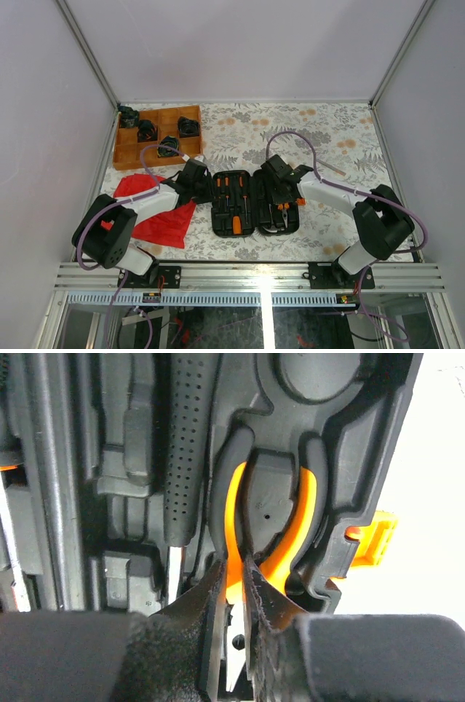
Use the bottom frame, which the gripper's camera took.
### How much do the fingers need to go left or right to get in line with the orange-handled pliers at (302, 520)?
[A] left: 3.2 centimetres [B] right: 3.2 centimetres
B

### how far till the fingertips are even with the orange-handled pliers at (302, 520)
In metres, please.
0.008 metres

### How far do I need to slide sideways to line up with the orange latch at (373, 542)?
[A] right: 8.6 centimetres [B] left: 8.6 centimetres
A

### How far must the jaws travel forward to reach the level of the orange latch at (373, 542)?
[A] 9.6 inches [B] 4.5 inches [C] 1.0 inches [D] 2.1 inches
C

